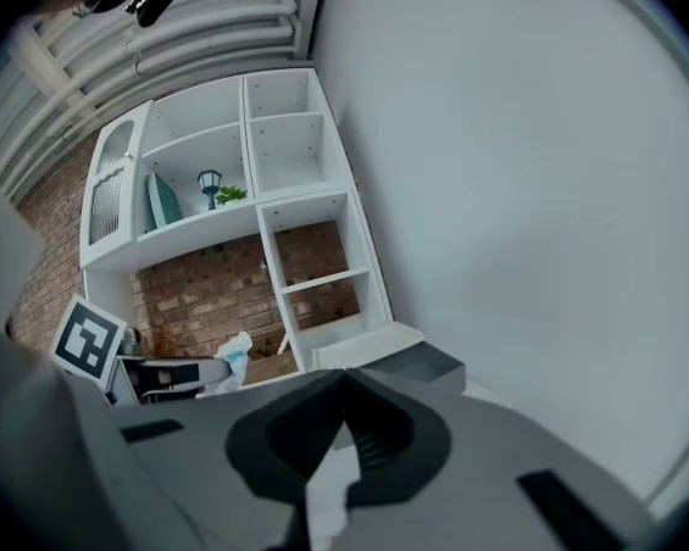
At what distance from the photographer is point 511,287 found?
1.017ft

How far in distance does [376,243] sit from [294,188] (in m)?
0.47

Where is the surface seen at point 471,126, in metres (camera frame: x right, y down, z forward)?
(0.269, -0.318, 0.278)

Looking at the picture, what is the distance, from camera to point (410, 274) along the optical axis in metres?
0.67

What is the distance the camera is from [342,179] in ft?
1.75

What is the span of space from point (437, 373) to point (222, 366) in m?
0.30

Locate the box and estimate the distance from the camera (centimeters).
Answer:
(424,362), 30.4 centimeters

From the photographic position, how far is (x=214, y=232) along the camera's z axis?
0.54 m

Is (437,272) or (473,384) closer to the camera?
(473,384)

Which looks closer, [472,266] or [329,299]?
[472,266]

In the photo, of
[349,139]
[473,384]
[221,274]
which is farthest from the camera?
[349,139]

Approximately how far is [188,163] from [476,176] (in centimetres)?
93.3

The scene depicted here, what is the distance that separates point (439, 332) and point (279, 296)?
0.52 meters

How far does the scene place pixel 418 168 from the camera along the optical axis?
46.9 cm

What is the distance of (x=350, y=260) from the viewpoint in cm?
67.8

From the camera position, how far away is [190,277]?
66.1cm

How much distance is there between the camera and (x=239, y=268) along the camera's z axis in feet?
2.36

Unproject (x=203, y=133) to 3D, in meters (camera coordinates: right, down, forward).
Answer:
(-0.470, -0.469, 0.427)
